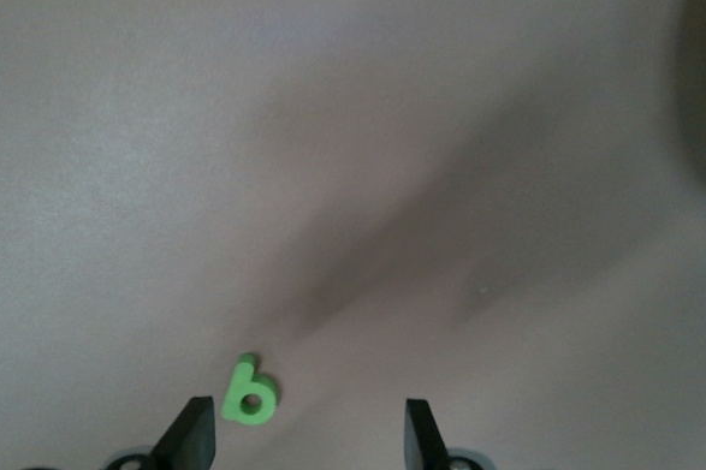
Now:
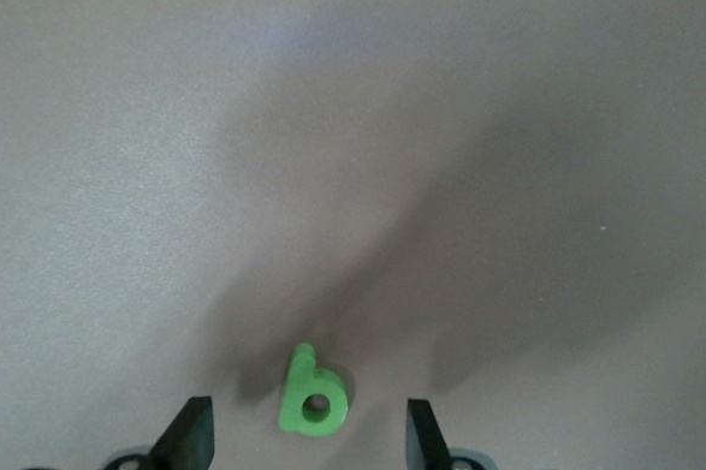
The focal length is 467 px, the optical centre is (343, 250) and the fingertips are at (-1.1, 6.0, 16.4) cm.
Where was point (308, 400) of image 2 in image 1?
[245, 397]
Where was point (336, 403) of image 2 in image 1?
[267, 401]
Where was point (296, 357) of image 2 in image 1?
[239, 365]
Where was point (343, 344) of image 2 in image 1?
[278, 355]
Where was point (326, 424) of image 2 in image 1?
[258, 417]
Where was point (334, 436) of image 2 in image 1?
[264, 426]
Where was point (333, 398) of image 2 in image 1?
[265, 397]
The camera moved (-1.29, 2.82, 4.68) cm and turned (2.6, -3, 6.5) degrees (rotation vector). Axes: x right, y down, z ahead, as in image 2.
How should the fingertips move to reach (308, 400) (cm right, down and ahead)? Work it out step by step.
Same point in image 1: (245, 397)
Lens distortion: small
Without the rotation = (245, 397) rotated by (-2.6, 3, -6.5) degrees = (287, 428)
Shift in y = 428 - 400 = 28 px
Pixels from centre = 428 - 250 = 178 px
Depth = (focal length * move down - pixels from centre * move ahead) / shift = (467 * 2.82 - 178 * 4.68) / 28 = (1316.94 - 833.04) / 28 = 483.9 / 28 = 17.3 cm
Right of the camera = (x - centre x) * depth / focal length = (308 - 343) * 17.3 / 467 = -1.3 cm
Down from the camera = (y - centre y) * depth / focal length = (400 - 250) * 17.3 / 467 = 5.6 cm
Offset = (right, down, depth) - fingertips = (-1.3, 5.6, 17.3) - (-1.1, 6.0, 16.4) = (-0.2, -0.4, 0.9) cm
Is that point where the fingertips would close? maybe
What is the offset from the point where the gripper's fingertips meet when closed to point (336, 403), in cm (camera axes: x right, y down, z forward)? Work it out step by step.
Same point in image 1: (267, 401)
Lens distortion: small
Without the rotation = (267, 401) rotated by (-2.6, 3, -6.5) degrees = (310, 430)
Shift in y = 430 - 403 = 27 px
Pixels from centre = 430 - 250 = 180 px
Depth = (focal length * move down - pixels from centre * move ahead) / shift = (467 * 2.82 - 180 * 4.68) / 27 = (1316.94 - 842.4) / 27 = 474.54 / 27 = 17.6 cm
Right of the camera = (x - centre x) * depth / focal length = (336 - 343) * 17.6 / 467 = -0.3 cm
Down from the camera = (y - centre y) * depth / focal length = (403 - 250) * 17.6 / 467 = 5.8 cm
Offset = (right, down, depth) - fingertips = (-0.3, 5.8, 17.6) - (-1.1, 6.0, 16.4) = (0.8, -0.2, 1.2) cm
Is that point where the fingertips would close? maybe
